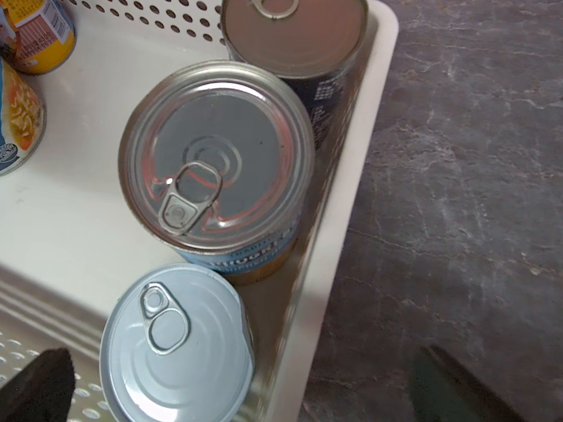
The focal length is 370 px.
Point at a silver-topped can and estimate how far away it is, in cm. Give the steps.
Pixel: (218, 138)
Edge pixels: (177, 252), (265, 70)
Apparent size = √((265 − 177)² + (252 − 70)²) = 202 px
Physical size ≈ 8.4 cm
Distance = focal length × physical size ÷ apparent size = 370 × 8.4 ÷ 202 = 15.4 cm
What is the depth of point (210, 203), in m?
0.154
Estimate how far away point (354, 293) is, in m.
0.236
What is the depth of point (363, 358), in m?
0.222
